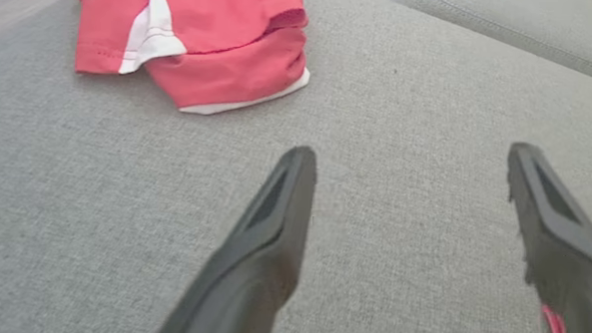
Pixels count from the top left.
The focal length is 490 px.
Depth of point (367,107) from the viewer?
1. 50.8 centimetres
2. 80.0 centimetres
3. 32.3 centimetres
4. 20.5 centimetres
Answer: 3
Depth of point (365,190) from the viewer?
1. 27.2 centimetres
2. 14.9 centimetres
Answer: 1
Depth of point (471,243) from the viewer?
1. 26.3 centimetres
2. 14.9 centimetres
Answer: 1
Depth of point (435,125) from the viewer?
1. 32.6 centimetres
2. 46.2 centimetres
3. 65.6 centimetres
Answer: 1
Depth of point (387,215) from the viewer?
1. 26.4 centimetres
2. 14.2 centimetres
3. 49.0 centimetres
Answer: 1
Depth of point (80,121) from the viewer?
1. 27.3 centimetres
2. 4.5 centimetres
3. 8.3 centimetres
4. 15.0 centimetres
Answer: 1
